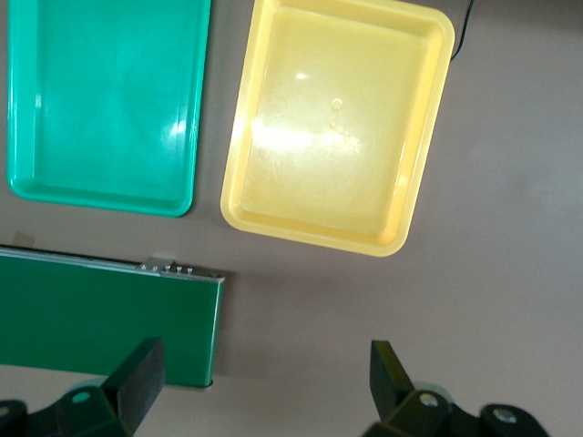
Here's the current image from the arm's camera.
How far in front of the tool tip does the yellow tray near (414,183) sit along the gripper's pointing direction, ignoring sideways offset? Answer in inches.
13.0 in more.
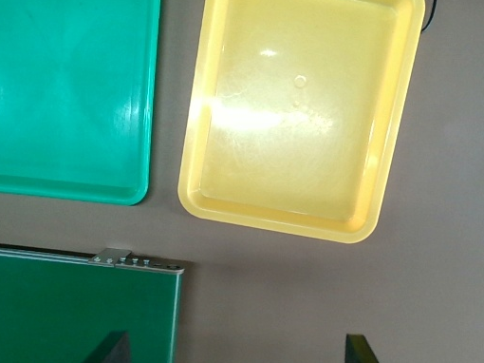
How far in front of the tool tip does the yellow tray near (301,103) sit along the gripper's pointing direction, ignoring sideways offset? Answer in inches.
13.4 in more.
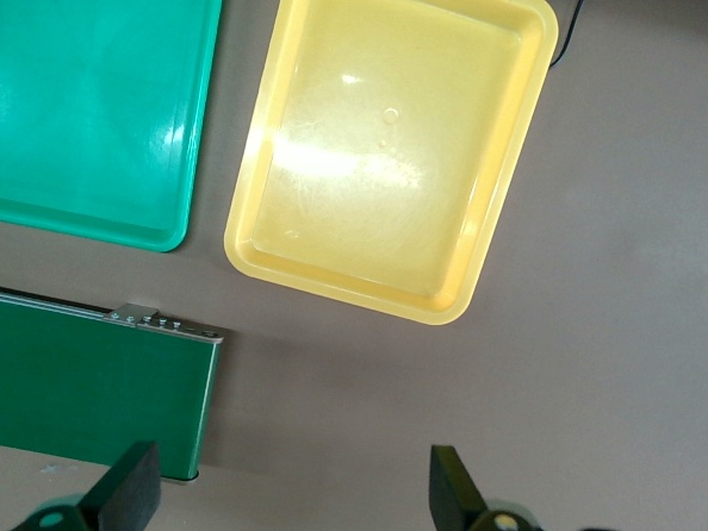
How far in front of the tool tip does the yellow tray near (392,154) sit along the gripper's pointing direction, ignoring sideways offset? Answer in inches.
13.3 in more.
